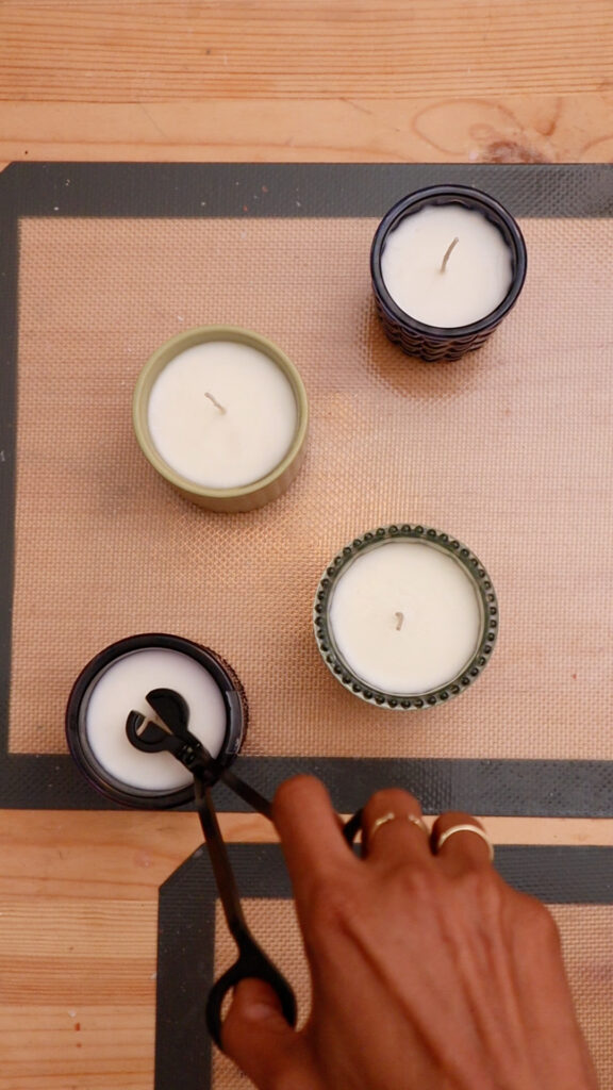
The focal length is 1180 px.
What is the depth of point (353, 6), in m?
0.559
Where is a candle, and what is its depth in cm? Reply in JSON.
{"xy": [221, 417], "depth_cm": 51.0}
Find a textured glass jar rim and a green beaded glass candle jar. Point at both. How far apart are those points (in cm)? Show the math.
Textured glass jar rim: at (477, 583), depth ≈ 49.2 cm
Green beaded glass candle jar: at (425, 613), depth ≈ 49.7 cm
Difference across the image ≈ 2.5 cm
Depth difference = 49.7 - 49.2 = 0.5 cm
Straight-line distance = √(difference across the image² + depth difference²) = √(2.5² + 0.5²) = 2.5 cm
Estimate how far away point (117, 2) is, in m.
0.562
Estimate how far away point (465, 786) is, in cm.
53.3
